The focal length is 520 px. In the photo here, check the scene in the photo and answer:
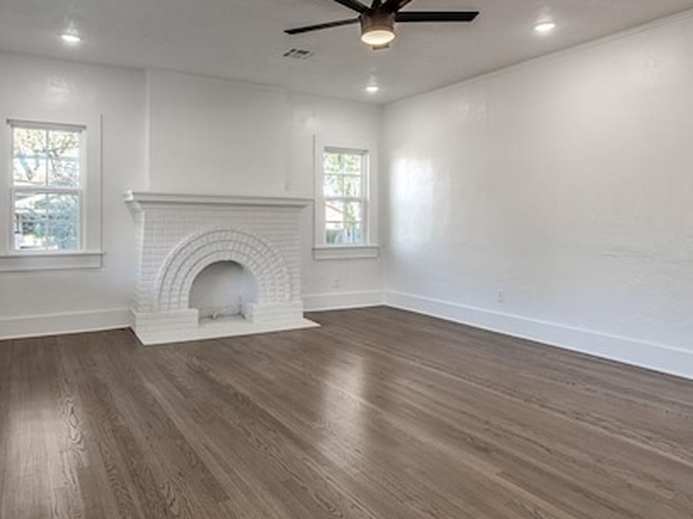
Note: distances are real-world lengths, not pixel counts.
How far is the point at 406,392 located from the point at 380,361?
0.77 meters

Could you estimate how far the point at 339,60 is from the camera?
4991mm

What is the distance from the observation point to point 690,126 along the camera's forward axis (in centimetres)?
388

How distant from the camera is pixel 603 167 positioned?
14.8 feet

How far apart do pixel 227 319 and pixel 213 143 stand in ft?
6.58

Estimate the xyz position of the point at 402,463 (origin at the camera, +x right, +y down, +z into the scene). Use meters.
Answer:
(0.27, 0.99, 2.63)

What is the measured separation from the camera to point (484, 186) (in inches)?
222

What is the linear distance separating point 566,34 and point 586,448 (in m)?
3.30

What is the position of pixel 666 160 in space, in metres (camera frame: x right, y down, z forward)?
(2.50, -0.78, 4.05)

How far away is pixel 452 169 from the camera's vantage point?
237 inches

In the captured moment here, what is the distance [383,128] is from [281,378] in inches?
167

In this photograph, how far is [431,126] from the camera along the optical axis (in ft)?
20.6

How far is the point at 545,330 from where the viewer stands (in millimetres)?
5064

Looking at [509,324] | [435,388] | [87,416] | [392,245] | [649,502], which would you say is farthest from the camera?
[392,245]

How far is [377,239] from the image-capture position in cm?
720

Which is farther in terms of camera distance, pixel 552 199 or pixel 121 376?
pixel 552 199

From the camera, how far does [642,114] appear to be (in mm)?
4173

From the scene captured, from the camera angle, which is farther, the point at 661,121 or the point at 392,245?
the point at 392,245

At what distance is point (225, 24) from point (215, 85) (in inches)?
67.9

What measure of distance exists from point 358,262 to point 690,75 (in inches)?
168

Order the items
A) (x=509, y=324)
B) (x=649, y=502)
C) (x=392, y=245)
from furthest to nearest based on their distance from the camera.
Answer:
(x=392, y=245) > (x=509, y=324) > (x=649, y=502)

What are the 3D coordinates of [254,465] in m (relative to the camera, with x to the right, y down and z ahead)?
(-0.45, 0.99, 2.59)

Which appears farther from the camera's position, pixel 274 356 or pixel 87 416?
pixel 274 356
